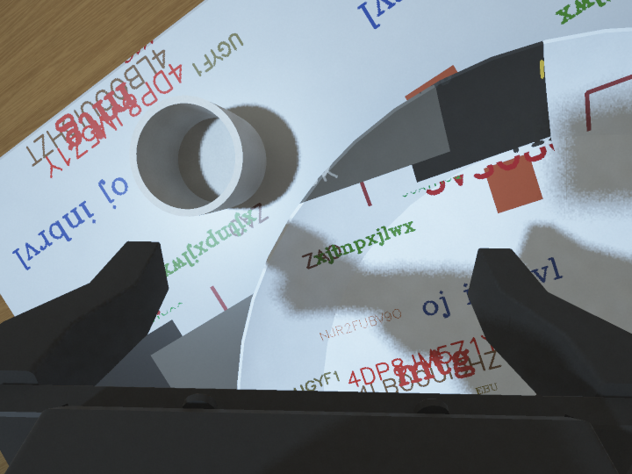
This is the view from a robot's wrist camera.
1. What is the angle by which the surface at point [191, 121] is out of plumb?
3 deg.
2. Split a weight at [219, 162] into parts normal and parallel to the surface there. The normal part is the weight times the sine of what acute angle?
90 deg.
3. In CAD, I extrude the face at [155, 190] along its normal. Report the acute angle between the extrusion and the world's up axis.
89 deg.
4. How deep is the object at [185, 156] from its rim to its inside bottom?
3 centimeters.
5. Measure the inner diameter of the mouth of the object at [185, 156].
3 centimeters.
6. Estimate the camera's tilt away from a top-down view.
11 deg.
